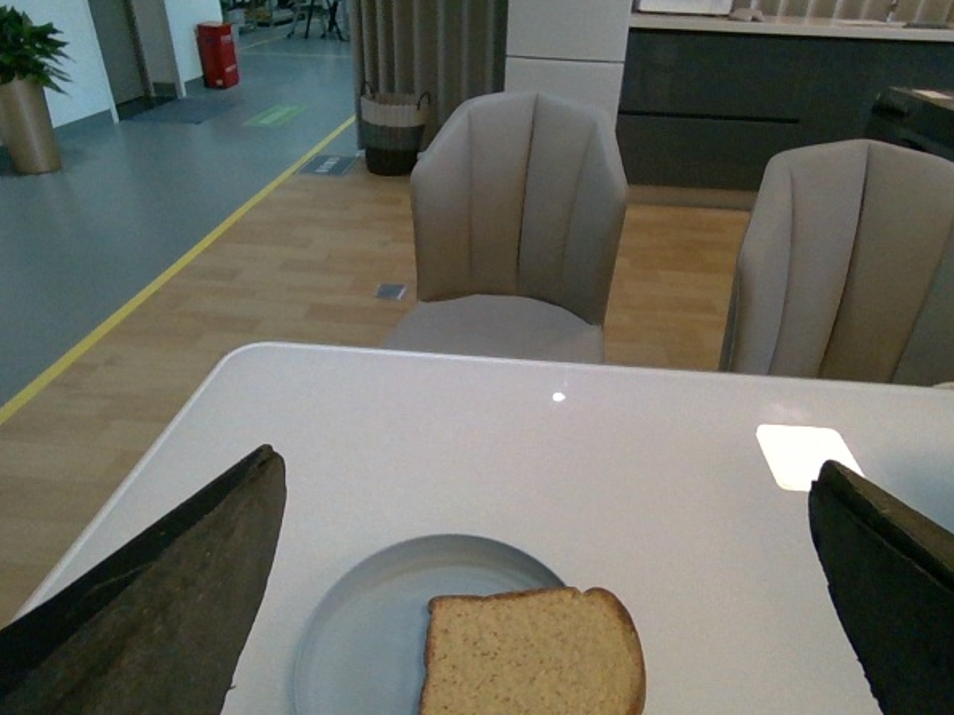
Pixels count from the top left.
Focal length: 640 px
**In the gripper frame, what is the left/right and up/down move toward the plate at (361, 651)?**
Left: 0.097 meters, down: 0.345 meters.

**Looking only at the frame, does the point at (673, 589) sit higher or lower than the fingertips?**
Lower.

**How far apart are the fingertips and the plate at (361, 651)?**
0.410 meters.

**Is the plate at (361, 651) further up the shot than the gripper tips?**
No.

